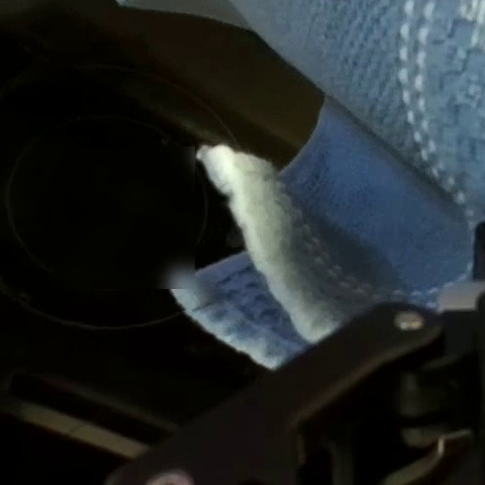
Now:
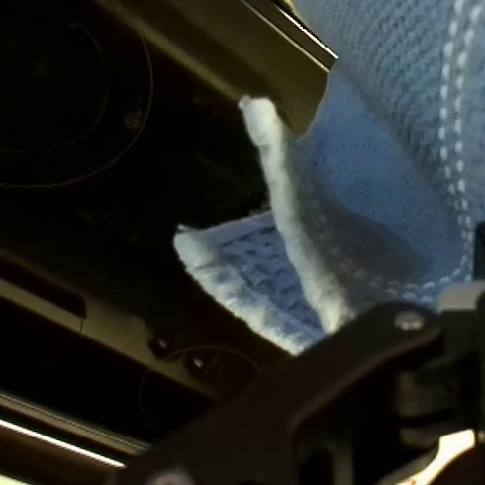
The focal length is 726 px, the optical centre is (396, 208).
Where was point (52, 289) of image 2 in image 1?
[166, 438]
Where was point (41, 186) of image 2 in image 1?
[145, 324]
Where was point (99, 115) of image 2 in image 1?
[200, 236]
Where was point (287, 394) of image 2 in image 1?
on the gripper
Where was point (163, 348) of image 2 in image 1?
out of view
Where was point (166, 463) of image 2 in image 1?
on the gripper
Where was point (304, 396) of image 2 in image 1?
on the gripper
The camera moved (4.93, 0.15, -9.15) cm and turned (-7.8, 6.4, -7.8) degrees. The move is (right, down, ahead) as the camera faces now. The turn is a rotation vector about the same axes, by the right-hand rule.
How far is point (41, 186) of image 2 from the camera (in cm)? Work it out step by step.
In image 1: (145, 324)
Lens distortion: small
Corrected for the turn = (145, 324) rotated by (7.8, -6.4, 7.8) degrees = (46, 186)
Disparity in x = 46 - 41 = 5 px, too small to triangulate
Depth by eye ~ 71.1 cm
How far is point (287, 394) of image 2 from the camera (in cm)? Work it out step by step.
In image 1: it moves with the camera, so can't triangulate
Depth by eye ~ 10.3 cm
